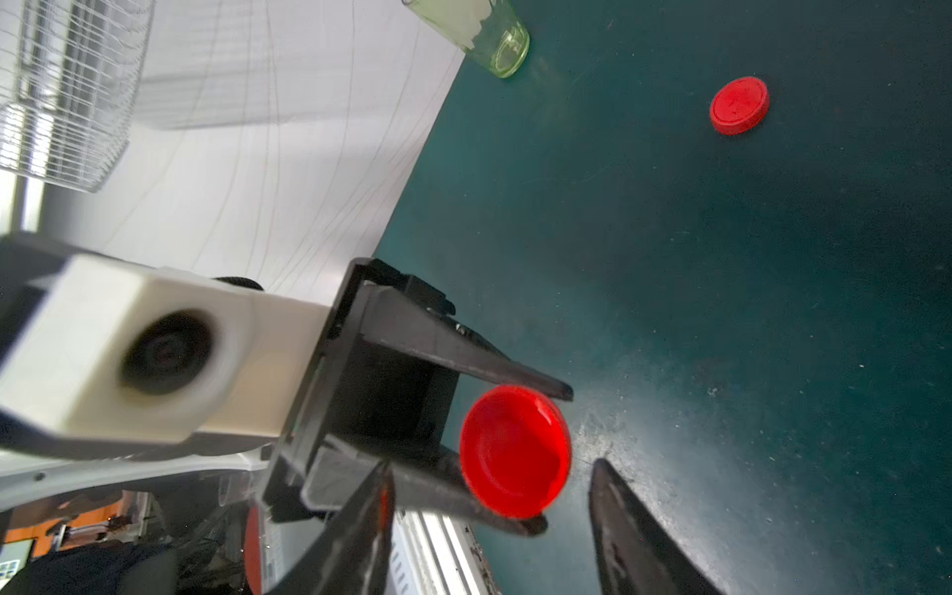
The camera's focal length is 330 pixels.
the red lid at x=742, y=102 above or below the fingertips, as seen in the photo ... above
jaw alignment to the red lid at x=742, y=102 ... 7.1 in to the right and 3.7 in up
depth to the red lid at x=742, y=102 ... 9.2 in
